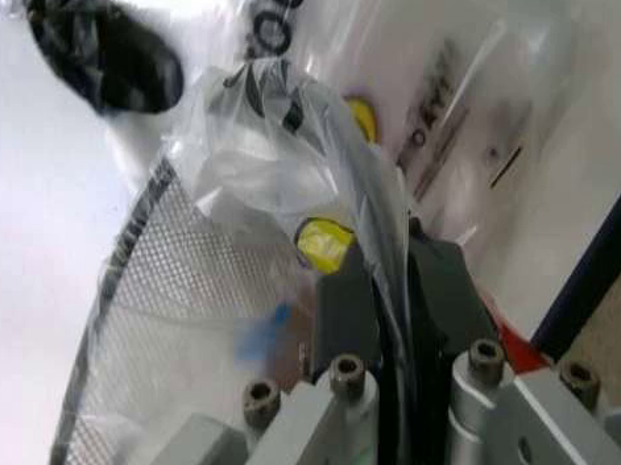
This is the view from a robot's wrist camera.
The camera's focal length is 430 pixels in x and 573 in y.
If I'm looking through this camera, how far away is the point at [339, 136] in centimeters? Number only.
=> 13.5
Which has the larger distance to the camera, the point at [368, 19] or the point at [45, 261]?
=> point at [45, 261]
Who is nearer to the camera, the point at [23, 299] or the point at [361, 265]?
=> point at [361, 265]
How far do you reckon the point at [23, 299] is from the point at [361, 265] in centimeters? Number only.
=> 49.4
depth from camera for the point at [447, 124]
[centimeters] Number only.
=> 35.6
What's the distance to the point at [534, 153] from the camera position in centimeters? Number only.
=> 35.1
